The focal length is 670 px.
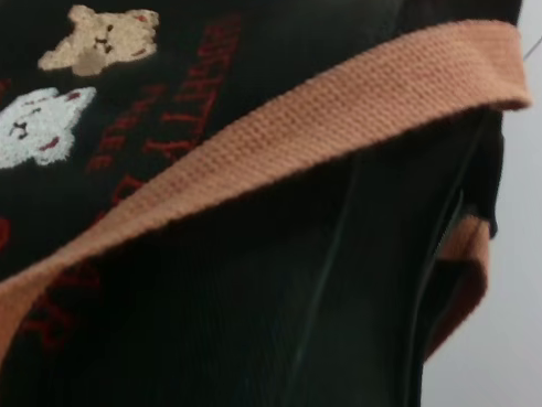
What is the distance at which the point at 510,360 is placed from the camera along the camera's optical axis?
55.2 centimetres

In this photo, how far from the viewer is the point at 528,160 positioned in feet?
2.062

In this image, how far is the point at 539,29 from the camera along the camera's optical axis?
0.694 meters

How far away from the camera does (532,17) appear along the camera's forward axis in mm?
703

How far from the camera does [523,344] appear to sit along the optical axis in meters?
0.554

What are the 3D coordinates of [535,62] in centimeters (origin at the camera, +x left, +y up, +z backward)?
(-26.0, 13.9, -67.6)

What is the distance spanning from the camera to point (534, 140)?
63.6 cm

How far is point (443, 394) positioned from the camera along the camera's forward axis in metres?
0.556

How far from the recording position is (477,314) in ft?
1.891

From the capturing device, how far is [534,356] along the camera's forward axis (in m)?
0.547
